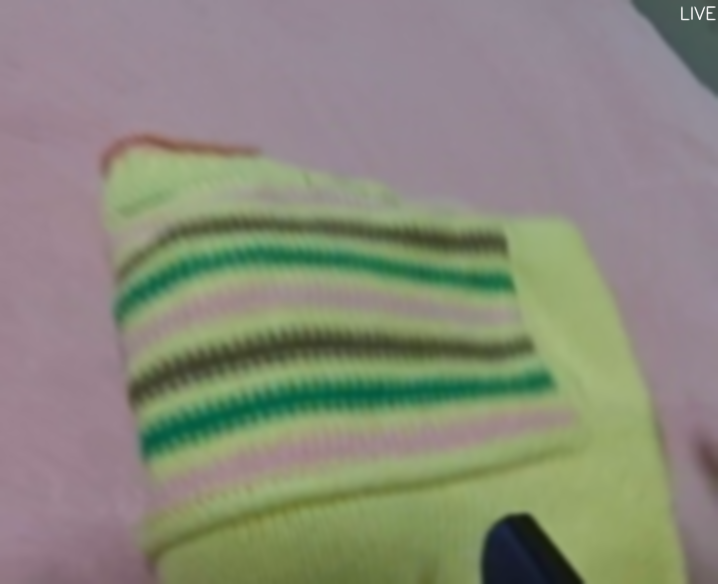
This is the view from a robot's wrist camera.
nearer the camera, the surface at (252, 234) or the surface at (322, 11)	The surface at (252, 234).
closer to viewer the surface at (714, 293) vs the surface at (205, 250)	The surface at (205, 250).
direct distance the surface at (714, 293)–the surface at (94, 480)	32.8 centimetres.
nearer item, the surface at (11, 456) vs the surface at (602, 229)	The surface at (11, 456).
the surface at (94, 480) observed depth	16.6 centimetres.
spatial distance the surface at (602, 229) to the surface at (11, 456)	28.6 centimetres.
